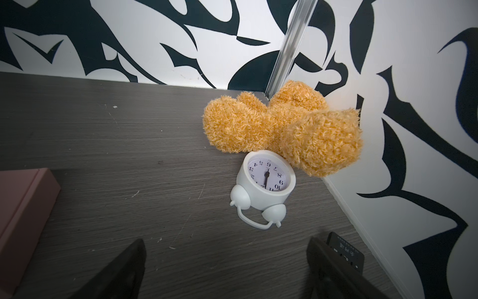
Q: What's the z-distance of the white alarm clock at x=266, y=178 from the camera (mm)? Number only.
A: 257
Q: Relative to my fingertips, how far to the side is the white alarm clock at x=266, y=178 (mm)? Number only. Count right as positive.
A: +61
